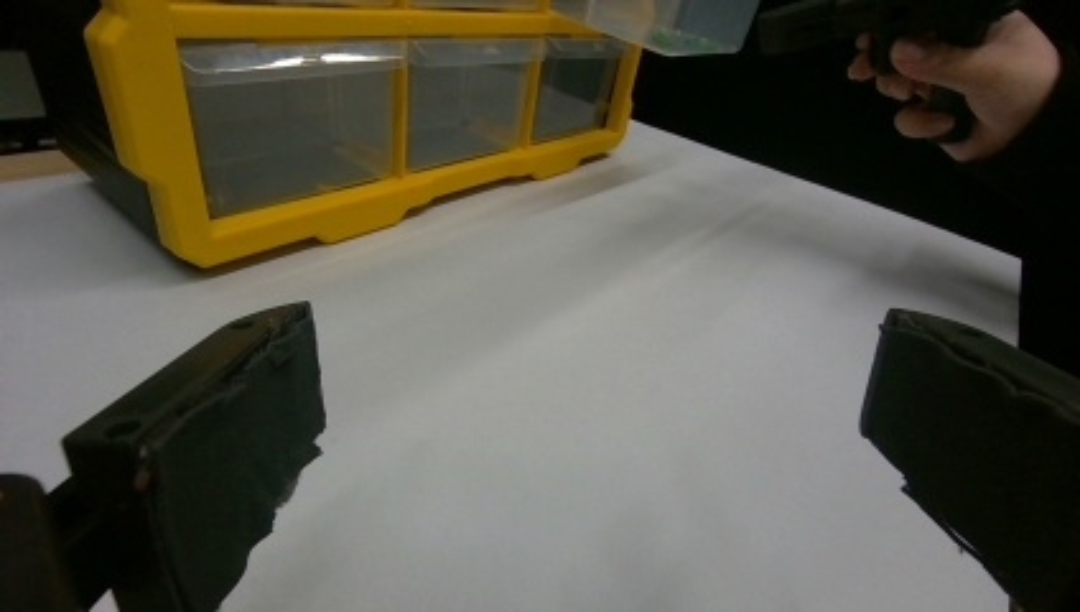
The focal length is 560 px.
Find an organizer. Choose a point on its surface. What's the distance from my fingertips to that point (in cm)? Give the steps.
Where the fingertips would meet: pixel (587, 343), depth ~ 11.4 cm
Organizer: pixel (301, 116), depth ~ 28.1 cm
Ahead = object depth - fingertip depth = 28.1 - 11.4 = 16.7 cm
Right of the fingertips ~ -13.1 cm
Down from the fingertips ~ -10.5 cm
Distance = sqrt(ahead**2 + right**2 + down**2) = sqrt(16.7**2 + (-13.1)**2 + (-10.5)**2) = 23.7 cm
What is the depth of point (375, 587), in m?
0.163
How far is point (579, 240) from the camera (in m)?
0.370
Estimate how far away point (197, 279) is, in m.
0.269
